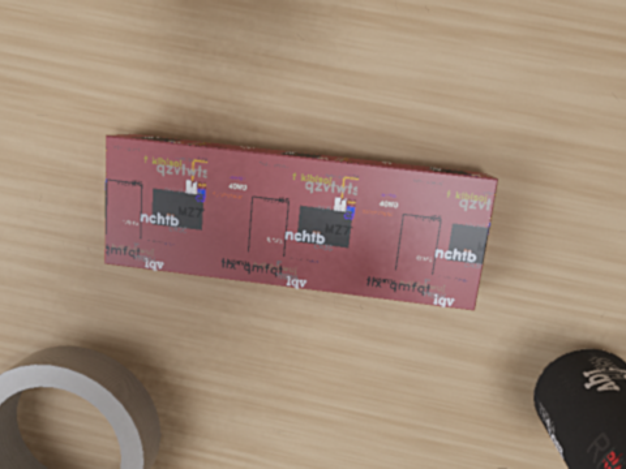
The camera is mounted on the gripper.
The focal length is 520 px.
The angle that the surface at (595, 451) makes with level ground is 90°.
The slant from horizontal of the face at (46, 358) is 89°.
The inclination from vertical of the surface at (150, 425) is 0°.
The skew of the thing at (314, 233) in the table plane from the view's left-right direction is 6°.
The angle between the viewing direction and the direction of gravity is 14°.
